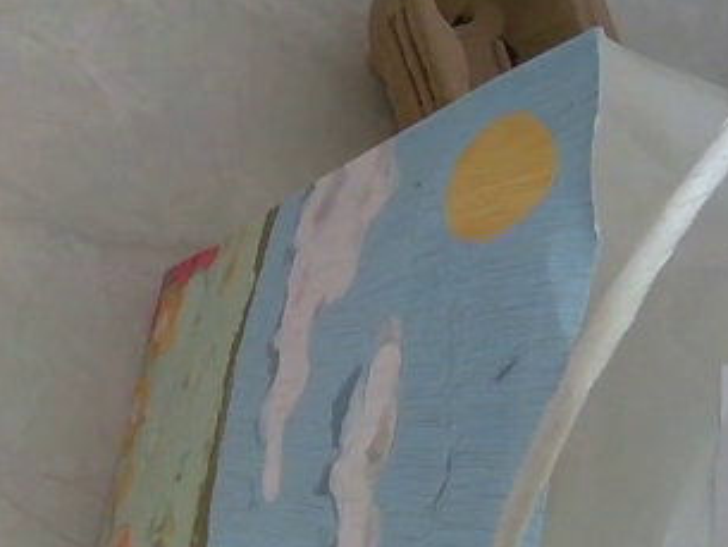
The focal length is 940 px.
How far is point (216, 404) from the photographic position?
0.295m

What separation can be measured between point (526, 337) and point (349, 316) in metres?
0.064

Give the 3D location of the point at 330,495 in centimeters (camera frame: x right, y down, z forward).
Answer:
(-0.8, 5.3, 22.1)

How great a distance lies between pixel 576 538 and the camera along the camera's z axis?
302 mm

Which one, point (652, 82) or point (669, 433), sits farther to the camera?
point (669, 433)

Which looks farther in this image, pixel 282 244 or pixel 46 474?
pixel 46 474

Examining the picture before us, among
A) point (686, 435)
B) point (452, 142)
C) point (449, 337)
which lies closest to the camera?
point (449, 337)

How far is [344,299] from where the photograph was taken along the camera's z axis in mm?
246

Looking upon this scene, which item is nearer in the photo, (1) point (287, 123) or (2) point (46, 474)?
(2) point (46, 474)

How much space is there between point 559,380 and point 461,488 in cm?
3.0

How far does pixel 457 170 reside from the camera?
0.739ft

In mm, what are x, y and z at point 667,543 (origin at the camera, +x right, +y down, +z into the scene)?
(86, 77, 275)

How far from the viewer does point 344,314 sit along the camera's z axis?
24.3 centimetres

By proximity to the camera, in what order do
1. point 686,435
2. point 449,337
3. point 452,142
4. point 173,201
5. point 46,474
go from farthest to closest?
point 173,201, point 46,474, point 686,435, point 452,142, point 449,337

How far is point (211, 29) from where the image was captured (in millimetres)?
456

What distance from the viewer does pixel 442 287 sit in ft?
0.702

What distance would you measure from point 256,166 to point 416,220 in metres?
0.235

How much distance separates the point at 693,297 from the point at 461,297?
0.109 metres

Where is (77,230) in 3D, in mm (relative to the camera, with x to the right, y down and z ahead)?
(-126, -19, 404)

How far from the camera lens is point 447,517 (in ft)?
0.609

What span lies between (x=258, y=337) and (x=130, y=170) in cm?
17.1

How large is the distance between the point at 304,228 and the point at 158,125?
0.177 m

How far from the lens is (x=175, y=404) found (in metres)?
0.341
